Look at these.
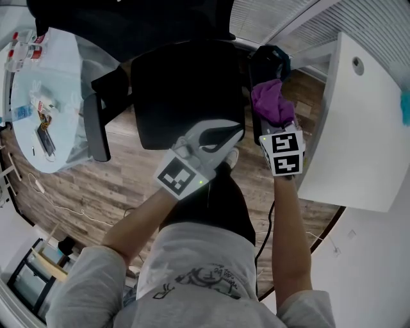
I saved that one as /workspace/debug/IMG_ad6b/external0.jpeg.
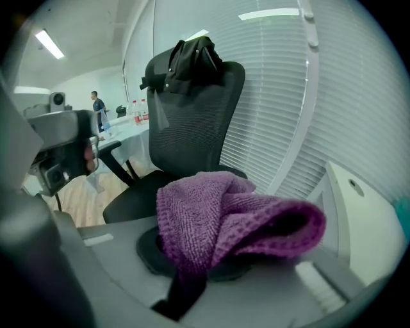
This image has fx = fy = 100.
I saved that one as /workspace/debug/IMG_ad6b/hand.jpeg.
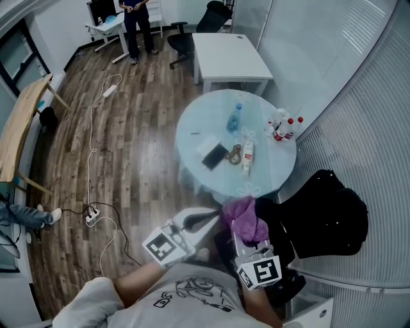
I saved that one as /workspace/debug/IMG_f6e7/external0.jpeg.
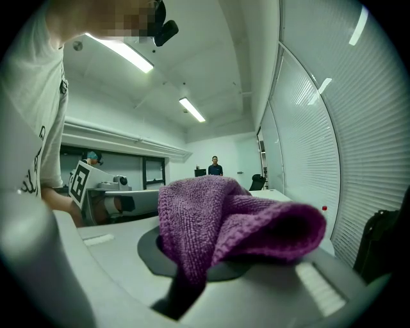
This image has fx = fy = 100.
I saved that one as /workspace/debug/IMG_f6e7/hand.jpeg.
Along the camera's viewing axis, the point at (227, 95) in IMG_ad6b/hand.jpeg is 31.5 cm out.
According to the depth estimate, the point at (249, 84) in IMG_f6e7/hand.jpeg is 225.7 cm from the camera.
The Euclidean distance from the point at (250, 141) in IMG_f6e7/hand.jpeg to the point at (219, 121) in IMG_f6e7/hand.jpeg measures 160.2 cm.
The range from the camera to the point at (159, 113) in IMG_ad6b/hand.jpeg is 46.2 cm.
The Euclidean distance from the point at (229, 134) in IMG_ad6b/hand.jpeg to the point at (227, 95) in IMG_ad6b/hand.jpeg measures 20.0 cm.
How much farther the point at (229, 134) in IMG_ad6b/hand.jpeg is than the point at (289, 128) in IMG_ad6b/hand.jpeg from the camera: 21.3 cm.
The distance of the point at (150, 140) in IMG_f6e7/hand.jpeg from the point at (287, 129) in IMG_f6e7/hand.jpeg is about 287.9 cm.
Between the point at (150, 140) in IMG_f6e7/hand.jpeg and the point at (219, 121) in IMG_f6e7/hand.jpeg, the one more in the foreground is the point at (150, 140) in IMG_f6e7/hand.jpeg.
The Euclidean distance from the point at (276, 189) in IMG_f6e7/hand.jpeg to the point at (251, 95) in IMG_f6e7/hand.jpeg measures 288.8 cm.
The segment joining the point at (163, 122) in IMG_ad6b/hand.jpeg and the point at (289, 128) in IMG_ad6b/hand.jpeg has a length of 55.3 cm.
